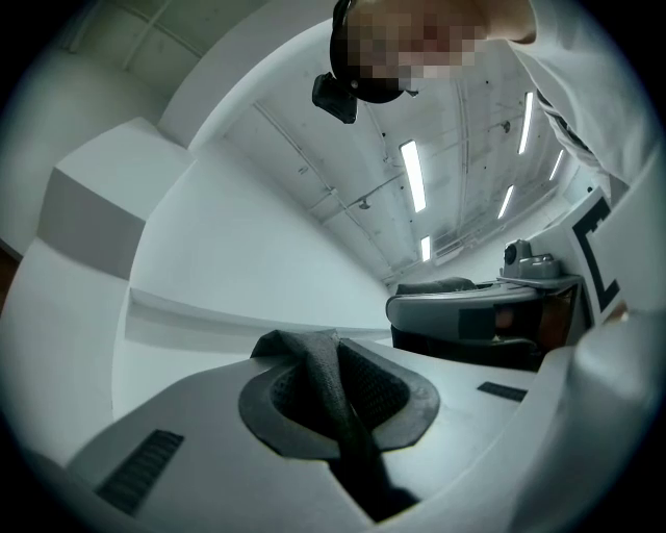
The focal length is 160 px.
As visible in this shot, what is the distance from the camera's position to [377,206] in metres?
2.541

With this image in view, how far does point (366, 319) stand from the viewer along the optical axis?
2.081m

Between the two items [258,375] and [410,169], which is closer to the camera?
[258,375]

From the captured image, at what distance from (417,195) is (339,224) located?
1282 millimetres

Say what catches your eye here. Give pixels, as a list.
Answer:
- dark fabric strap [338, 401]

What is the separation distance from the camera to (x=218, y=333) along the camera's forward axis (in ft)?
2.064

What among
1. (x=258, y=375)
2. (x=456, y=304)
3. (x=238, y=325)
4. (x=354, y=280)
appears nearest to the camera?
(x=258, y=375)

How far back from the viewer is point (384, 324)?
2.768 meters

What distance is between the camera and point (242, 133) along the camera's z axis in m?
1.167

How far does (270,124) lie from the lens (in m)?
1.185

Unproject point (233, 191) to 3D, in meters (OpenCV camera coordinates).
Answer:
(-0.724, -0.547, 0.972)

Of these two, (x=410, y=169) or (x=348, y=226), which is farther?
(x=348, y=226)

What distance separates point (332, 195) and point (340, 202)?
16.2 centimetres

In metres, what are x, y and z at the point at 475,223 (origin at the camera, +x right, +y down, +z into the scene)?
(4.112, -1.245, 3.588)

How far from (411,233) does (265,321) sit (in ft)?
11.489

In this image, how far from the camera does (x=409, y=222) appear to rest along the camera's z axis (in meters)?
3.039

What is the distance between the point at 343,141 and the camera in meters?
1.630

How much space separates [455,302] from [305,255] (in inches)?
55.93
